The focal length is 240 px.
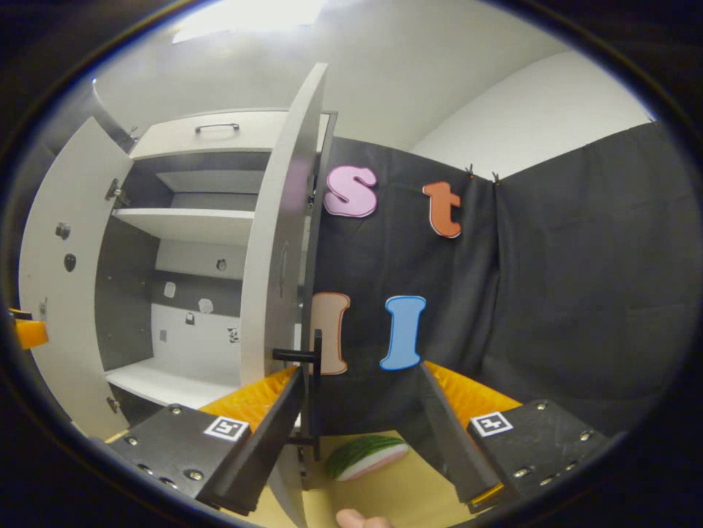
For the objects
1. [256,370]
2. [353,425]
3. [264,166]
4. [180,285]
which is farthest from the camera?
[353,425]

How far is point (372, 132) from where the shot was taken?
5.795 ft

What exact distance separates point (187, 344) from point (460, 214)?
3.855 ft

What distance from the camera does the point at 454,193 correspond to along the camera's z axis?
92.0 centimetres

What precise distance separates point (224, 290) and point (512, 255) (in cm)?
106.6

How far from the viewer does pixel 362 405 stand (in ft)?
2.610

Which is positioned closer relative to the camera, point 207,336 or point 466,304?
point 207,336

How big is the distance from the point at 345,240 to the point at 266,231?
69.5 cm

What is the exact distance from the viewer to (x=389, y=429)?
0.789 metres

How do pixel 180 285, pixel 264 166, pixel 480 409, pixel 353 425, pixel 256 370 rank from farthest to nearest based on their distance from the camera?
pixel 353 425 → pixel 180 285 → pixel 264 166 → pixel 256 370 → pixel 480 409

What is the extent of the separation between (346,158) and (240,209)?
486 millimetres

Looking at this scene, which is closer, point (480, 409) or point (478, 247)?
point (480, 409)

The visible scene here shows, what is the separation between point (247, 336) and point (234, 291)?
629 millimetres

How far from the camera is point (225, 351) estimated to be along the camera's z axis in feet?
2.074

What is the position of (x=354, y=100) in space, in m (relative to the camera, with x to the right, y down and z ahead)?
(0.009, -1.400, 1.378)

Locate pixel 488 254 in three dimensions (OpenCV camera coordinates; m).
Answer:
(0.567, -0.046, 0.858)

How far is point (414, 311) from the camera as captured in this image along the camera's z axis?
84.5 centimetres

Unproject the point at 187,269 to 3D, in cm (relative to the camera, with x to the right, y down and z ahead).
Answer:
(-52.6, 1.7, 62.8)

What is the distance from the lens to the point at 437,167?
0.941 metres

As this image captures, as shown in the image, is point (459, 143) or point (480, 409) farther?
point (459, 143)

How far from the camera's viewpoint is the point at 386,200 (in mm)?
867

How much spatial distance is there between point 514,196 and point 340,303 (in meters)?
0.891

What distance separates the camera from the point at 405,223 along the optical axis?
86.6 cm
